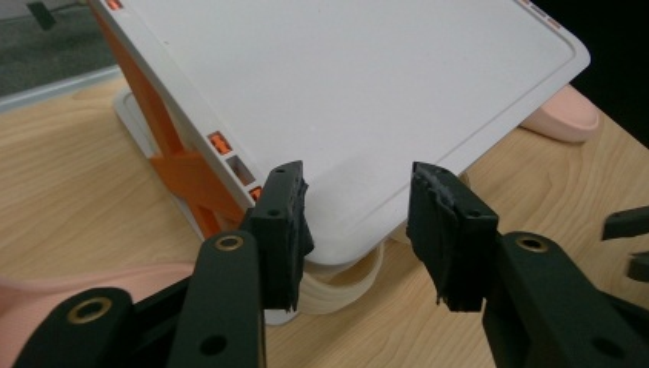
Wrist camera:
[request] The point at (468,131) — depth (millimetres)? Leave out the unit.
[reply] 158
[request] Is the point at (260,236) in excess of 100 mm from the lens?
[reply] no
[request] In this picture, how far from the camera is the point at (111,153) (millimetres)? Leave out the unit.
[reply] 289
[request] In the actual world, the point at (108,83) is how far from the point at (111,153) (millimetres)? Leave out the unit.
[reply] 81
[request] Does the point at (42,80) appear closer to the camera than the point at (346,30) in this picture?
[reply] no
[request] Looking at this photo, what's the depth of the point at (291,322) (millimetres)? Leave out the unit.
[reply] 257
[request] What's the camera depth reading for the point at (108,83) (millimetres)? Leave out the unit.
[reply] 322
